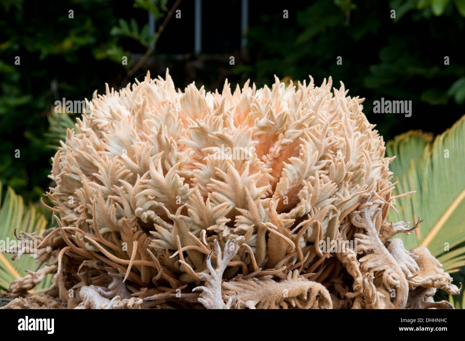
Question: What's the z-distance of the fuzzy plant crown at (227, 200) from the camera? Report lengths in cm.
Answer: 64.7 cm

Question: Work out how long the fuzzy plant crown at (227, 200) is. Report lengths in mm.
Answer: 360 mm

